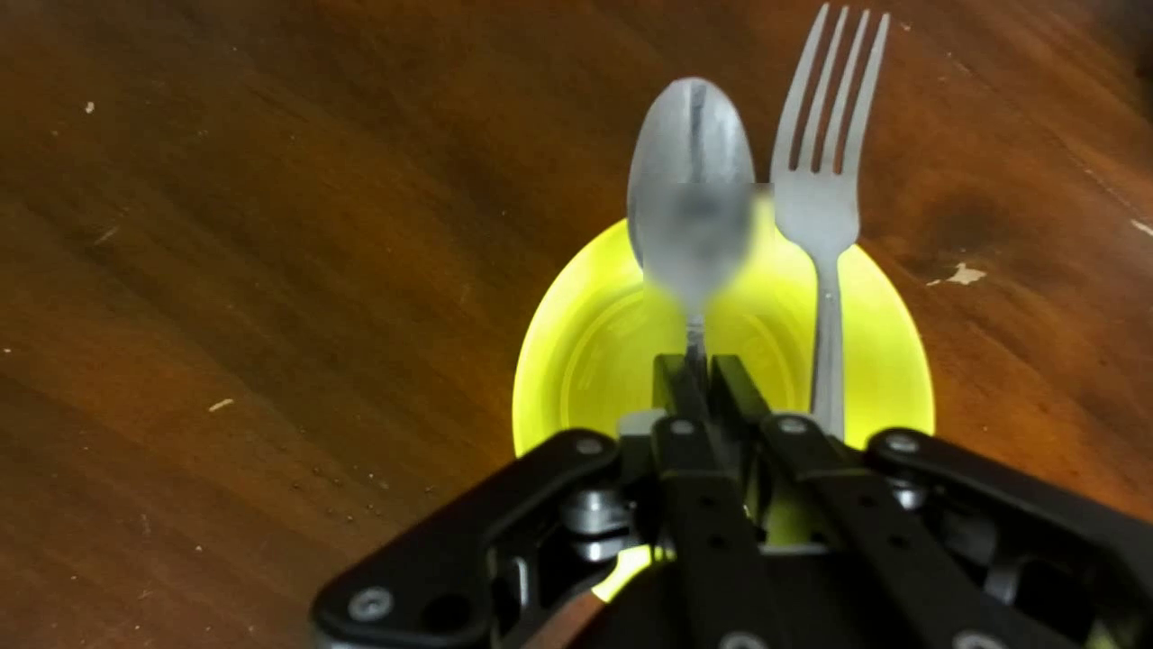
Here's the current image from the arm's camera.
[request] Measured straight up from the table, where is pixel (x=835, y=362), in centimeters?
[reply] Around 4.9 cm
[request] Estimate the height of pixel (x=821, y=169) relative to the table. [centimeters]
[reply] Around 4.7 cm
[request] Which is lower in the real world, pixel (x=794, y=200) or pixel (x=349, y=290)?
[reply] Pixel (x=349, y=290)
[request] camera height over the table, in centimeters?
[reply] Around 21.8 cm
